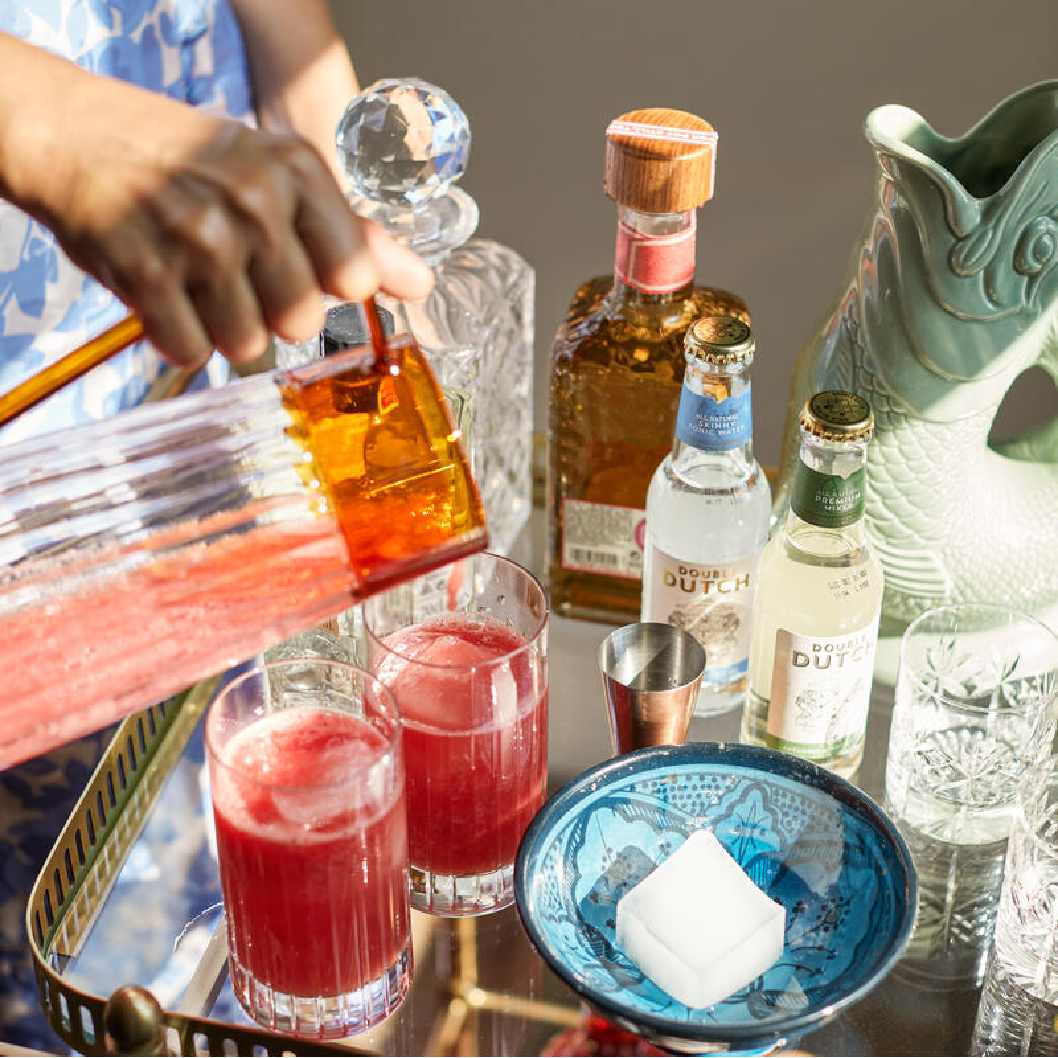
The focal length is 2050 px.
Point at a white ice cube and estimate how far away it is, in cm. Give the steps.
Position in the image: (700, 925)
Endpoints: (644, 878), (761, 974)
Span in the image = sqrt((761 - 644)^2 + (974 - 878)^2) = 151 px
Actual span ≈ 5.5 cm
Distance = focal length * actual span / span in the image = 2050 * 5.5 / 151 = 74.7 cm
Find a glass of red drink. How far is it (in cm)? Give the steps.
Position in the image: (312, 844)
Endpoints: (296, 659), (328, 1037)
Span in the image = sqrt((328 - 296)^2 + (1037 - 659)^2) = 379 px
Actual span ≈ 13.5 cm
Distance = focal length * actual span / span in the image = 2050 * 13.5 / 379 = 73.0 cm
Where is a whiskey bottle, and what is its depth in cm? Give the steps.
Position in the image: (627, 364)
Endpoints: (579, 614), (675, 110)
Span in the image = sqrt((675 - 579)^2 + (614 - 110)^2) = 513 px
Actual span ≈ 22.6 cm
Distance = focal length * actual span / span in the image = 2050 * 22.6 / 513 = 90.3 cm
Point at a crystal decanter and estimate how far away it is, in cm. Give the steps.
Position in the image: (468, 281)
Endpoints: (389, 82), (524, 523)
Span in the image = sqrt((524 - 389)^2 + (523 - 82)^2) = 461 px
Actual span ≈ 21.6 cm
Distance = focal length * actual span / span in the image = 2050 * 21.6 / 461 = 96.1 cm
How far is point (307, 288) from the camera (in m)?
0.66
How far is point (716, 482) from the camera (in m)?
0.84
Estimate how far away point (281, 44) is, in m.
1.16
